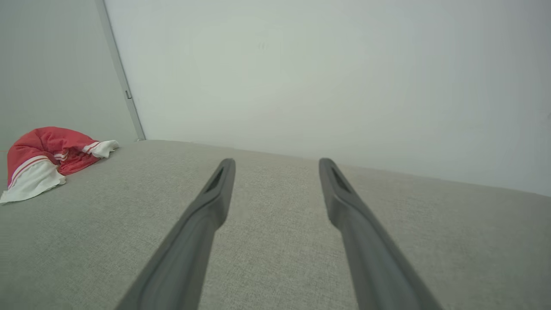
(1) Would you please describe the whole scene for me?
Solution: Two dark gripper fingers reach in from the bottom over a mostly bare, speckled grey surface. A crumpled piece of red and white fabric lies at the far left. Plain, pale walls or panels stand behind the surface.
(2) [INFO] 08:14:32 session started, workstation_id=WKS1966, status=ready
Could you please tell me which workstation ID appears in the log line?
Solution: The workstation ID in the log line is WKS1966.
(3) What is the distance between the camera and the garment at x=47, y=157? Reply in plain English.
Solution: Somewhere near 455 millimeters.
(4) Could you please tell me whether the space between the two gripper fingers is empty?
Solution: Yes, nothing is held between the two gripper fingers.
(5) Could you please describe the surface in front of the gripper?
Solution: It is a flat grey surface with a fine, speckled texture.
